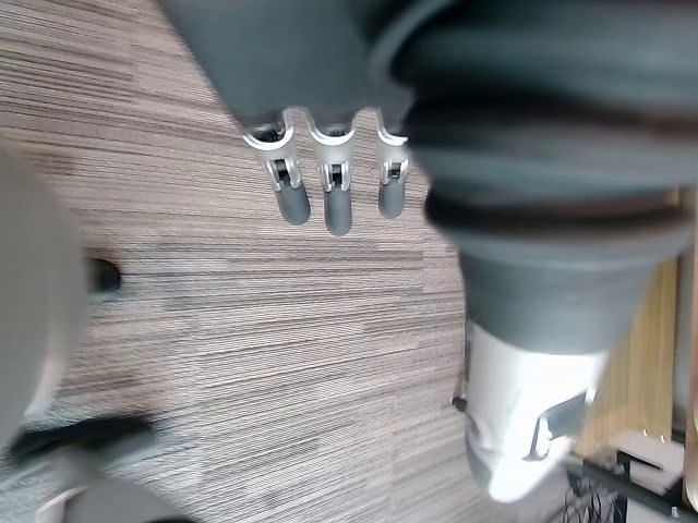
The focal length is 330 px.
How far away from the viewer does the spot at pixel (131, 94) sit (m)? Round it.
The camera is 0.45 m from the spot at pixel (131, 94).
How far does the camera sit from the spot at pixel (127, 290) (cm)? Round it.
Close to 45 cm.
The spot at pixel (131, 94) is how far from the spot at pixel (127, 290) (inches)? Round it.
Around 10 in.
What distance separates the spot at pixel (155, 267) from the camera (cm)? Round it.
47 cm from the camera.
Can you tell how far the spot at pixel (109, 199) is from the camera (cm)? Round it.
44 cm, roughly.
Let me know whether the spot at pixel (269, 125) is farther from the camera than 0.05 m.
yes
